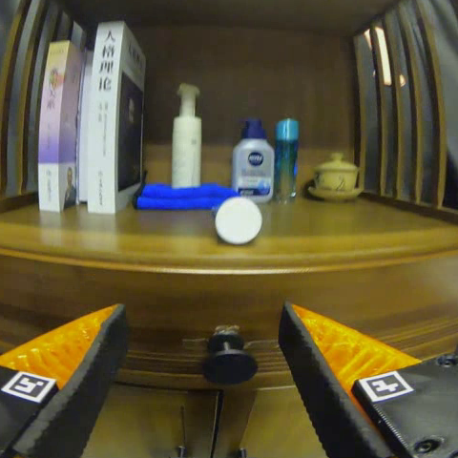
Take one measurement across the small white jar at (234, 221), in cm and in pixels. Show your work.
True size ≈ 3.8 cm
Opposite edges: (214, 221), (262, 221)
Size in pixels = 262 - 214 = 48 px
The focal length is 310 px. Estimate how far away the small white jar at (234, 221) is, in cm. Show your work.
Depth = focal length × true size / size in pixels = 310 × 3.8 / 48 = 24.5 cm
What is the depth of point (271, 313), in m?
0.21
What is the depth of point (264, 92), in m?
0.54
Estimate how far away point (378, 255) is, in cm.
21.6
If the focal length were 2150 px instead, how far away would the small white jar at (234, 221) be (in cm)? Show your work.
Depth = focal length × true size / size in pixels = 2150 × 3.8 / 48 = 170.2 cm
